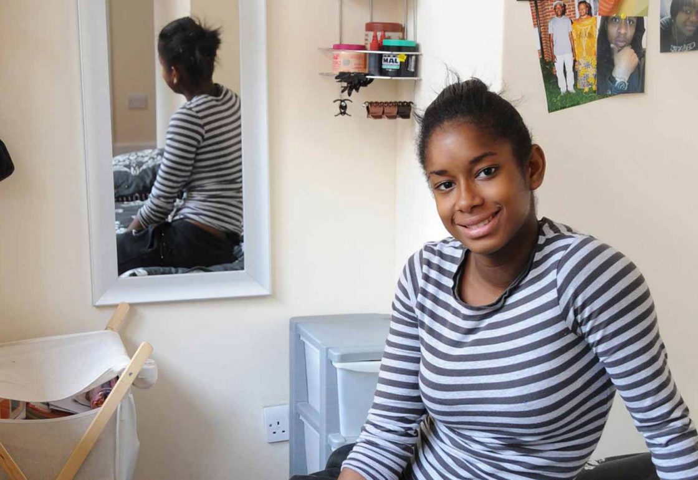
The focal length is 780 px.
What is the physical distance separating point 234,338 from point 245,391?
16cm

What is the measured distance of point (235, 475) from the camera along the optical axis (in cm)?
222

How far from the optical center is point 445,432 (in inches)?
45.8

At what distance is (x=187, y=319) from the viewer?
82.4 inches

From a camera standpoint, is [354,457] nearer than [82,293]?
Yes

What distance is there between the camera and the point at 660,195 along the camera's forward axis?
5.25ft

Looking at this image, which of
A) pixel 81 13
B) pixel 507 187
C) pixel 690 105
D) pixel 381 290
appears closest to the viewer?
pixel 507 187

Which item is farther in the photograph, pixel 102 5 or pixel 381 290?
pixel 381 290

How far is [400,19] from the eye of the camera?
2.11 meters

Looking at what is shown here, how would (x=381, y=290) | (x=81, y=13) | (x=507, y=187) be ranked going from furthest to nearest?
(x=381, y=290), (x=81, y=13), (x=507, y=187)

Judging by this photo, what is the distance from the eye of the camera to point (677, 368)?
1651 mm

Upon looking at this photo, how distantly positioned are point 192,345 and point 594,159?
1146mm

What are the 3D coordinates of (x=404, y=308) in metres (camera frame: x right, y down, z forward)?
(0.09, 0.11, 1.21)

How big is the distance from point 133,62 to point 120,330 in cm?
69

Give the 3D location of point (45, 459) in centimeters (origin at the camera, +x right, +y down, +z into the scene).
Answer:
(-68, 49, 174)

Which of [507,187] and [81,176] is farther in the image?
[81,176]

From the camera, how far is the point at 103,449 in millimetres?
1774

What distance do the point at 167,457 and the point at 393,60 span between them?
1228 millimetres

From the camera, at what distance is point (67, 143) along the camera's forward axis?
194 centimetres

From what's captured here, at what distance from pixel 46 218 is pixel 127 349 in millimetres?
402

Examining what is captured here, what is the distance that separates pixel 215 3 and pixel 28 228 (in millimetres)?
733

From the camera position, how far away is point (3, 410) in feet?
5.76

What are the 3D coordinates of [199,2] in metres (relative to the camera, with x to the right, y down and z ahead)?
(-0.38, -0.60, 1.97)
